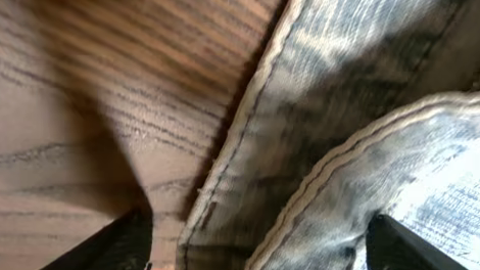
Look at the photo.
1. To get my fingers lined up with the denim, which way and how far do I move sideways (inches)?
right by 1.6 inches
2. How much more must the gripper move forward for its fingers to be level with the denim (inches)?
about 0.3 inches
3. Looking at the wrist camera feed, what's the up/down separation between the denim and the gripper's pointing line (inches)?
up by 2.3 inches
